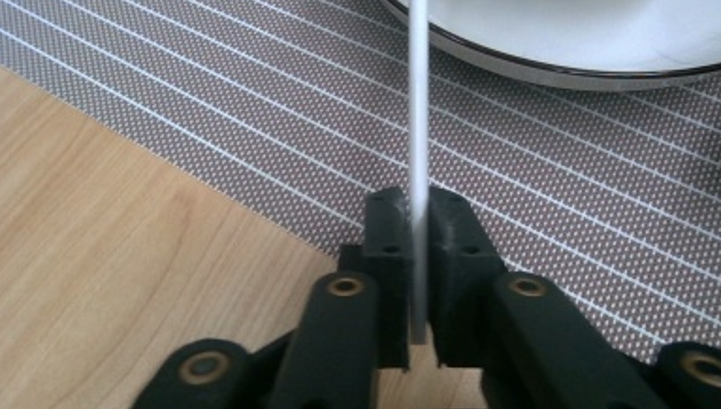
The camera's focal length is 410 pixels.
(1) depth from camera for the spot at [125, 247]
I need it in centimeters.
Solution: 13.5 cm
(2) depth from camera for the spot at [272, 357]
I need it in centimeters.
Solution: 6.8 cm
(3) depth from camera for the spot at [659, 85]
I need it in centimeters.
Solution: 11.3 cm
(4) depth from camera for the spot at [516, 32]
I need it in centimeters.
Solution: 14.4 cm
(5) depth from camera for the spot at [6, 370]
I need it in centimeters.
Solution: 12.4 cm
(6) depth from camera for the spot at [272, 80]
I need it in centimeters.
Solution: 15.6 cm
